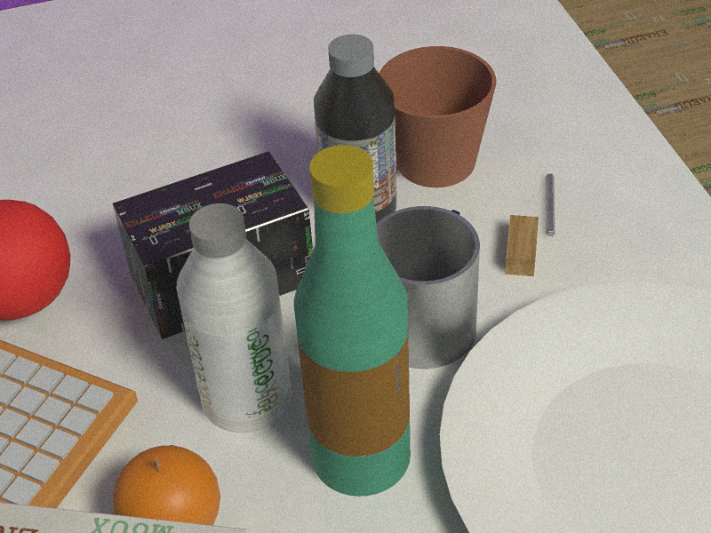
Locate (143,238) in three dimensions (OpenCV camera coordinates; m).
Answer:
(-0.136, -0.018, 0.772)

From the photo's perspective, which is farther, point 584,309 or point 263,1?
point 263,1

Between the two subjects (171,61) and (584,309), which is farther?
(171,61)

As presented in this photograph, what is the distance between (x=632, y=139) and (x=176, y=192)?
0.359 meters

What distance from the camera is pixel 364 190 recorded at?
56.5 centimetres

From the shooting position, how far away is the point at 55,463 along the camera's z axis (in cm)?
71.6

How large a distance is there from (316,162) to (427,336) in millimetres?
216

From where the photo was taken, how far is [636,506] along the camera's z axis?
0.693 m

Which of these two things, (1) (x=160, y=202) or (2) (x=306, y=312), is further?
(1) (x=160, y=202)

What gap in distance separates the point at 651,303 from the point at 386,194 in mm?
201

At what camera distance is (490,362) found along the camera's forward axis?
75.3 centimetres

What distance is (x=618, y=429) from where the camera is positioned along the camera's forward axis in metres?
0.732

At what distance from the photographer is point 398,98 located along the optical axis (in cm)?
90.3

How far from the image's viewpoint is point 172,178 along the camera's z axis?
920 millimetres

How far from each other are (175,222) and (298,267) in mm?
91

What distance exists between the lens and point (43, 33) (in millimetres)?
1066

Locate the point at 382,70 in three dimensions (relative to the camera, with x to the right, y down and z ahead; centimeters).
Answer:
(2.0, -14.3, 87.8)
